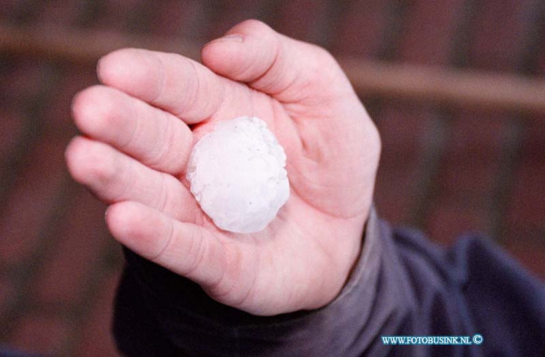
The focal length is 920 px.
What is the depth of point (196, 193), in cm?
36.1
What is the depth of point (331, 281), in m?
0.386
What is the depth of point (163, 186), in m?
0.341
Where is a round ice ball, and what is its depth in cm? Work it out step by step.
Pixel: (239, 175)
Edge pixels: (232, 119), (246, 232)
Span in the image = √((246 - 232)² + (232 - 119)²) = 114 px
True span ≈ 4.6 cm
Distance from the camera = focal length × true span / span in the image = 920 × 4.6 / 114 = 37.1 cm
